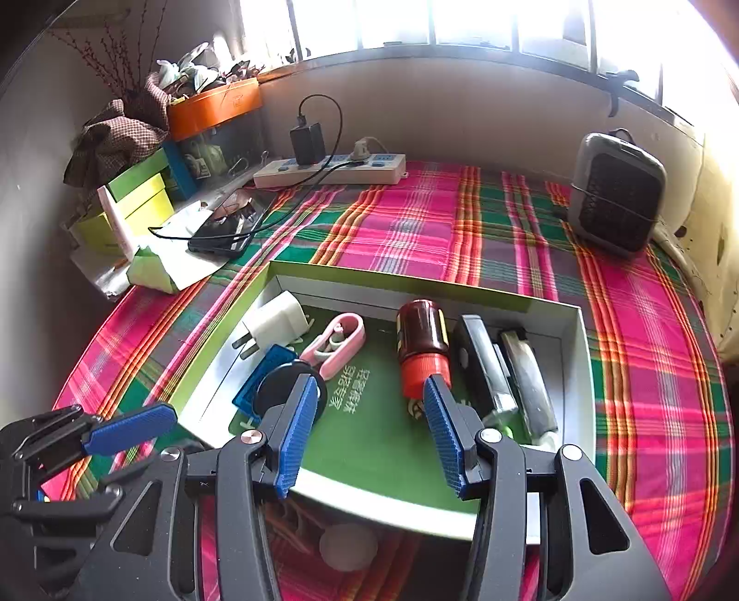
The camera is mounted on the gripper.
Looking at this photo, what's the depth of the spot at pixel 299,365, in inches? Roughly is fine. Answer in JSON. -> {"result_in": 6}
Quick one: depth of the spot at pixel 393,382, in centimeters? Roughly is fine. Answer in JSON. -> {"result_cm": 18}
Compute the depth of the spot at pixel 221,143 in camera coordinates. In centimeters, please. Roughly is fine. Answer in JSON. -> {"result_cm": 45}
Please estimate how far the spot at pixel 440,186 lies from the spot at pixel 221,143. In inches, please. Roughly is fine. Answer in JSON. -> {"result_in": 18}
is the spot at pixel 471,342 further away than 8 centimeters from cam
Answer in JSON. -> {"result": true}
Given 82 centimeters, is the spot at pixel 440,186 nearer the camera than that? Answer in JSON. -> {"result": true}
